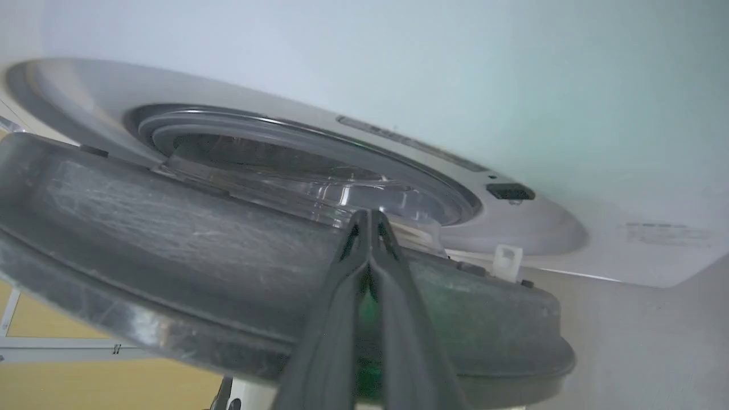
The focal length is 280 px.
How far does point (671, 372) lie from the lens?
39.0 centimetres

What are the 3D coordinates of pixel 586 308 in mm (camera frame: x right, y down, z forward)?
(396, 192, 485)

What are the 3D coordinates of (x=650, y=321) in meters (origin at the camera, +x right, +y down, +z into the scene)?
(0.457, 0.192, 0.423)

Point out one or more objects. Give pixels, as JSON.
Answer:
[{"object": "ajar washing machine door", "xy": [143, 228]}]

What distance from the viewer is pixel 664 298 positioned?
0.418 metres

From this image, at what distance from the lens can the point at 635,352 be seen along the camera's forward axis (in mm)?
424

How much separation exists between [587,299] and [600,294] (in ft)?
0.071

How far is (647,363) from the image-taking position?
0.411 meters

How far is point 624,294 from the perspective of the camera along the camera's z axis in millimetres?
453

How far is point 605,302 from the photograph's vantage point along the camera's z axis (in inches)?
18.45

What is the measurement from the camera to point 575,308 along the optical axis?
0.495 metres

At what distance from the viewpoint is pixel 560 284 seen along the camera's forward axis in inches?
20.26
